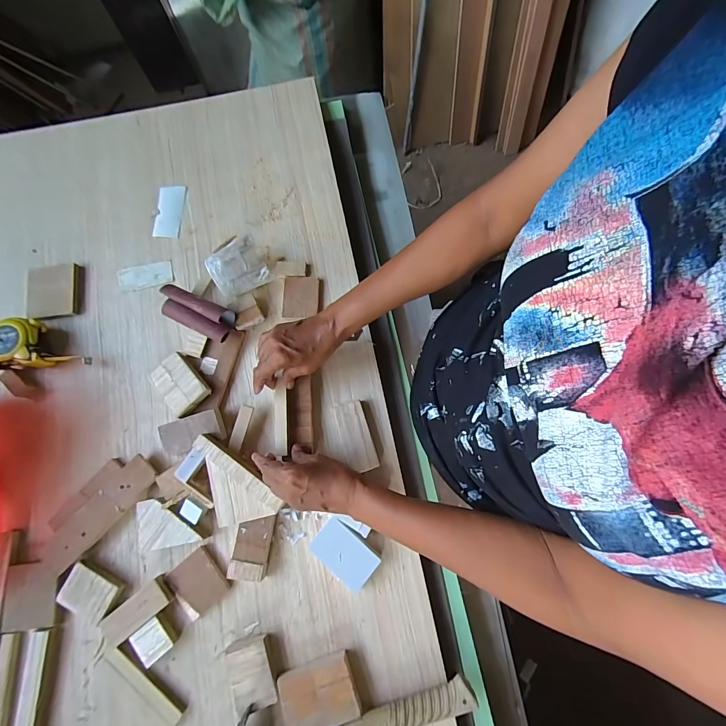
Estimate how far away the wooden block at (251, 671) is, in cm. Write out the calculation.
Edges: (248, 635), (259, 709)
Actual size ≈ 8.6 cm
Size in the image = sqrt((259 - 248)^2 + (709 - 635)^2) = 75 px
Focal length ≈ 360 px
Depth = focal length * actual size / size in the image = 360 * 8.6 / 75 = 41.3 cm
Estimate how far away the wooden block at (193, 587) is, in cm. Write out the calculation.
Edges: (184, 558), (215, 605)
Actual size ≈ 7.0 cm
Size in the image = sqrt((215 - 184)^2 + (605 - 558)^2) = 56 px
Depth = focal length * actual size / size in the image = 360 * 7.0 / 56 = 45.0 cm
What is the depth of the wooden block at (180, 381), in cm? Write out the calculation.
Edges: (162, 361), (195, 407)
Actual size ≈ 7.8 cm
Size in the image = sqrt((195 - 162)^2 + (407 - 361)^2) = 57 px
Depth = focal length * actual size / size in the image = 360 * 7.8 / 57 = 49.3 cm
